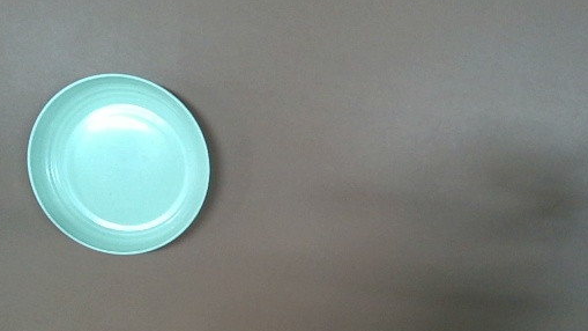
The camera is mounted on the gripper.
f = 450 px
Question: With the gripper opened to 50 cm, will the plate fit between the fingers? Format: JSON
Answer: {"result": true}

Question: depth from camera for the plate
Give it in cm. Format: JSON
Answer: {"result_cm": 51.3}

